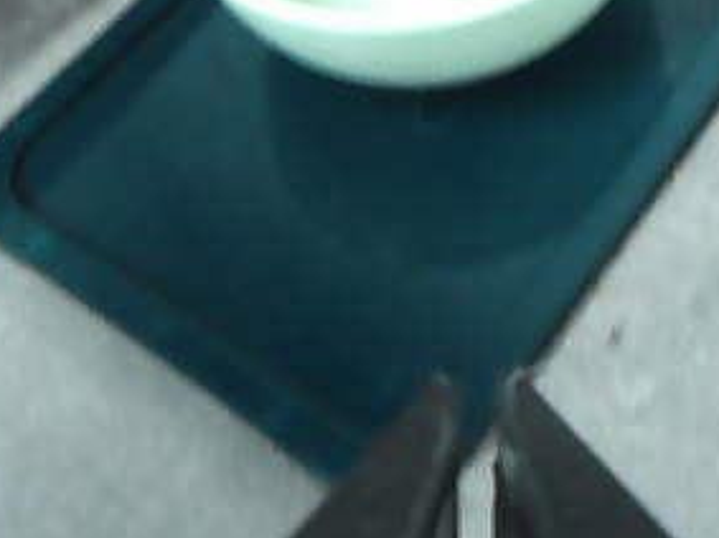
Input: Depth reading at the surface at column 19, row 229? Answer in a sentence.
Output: I'd say 31.6 cm.
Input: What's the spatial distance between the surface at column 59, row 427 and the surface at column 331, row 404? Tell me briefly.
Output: Roughly 6.8 cm in a straight line.
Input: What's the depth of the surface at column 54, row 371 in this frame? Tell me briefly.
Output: About 30.1 cm from the camera.
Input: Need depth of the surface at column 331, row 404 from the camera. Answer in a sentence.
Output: It's about 27.7 cm away.
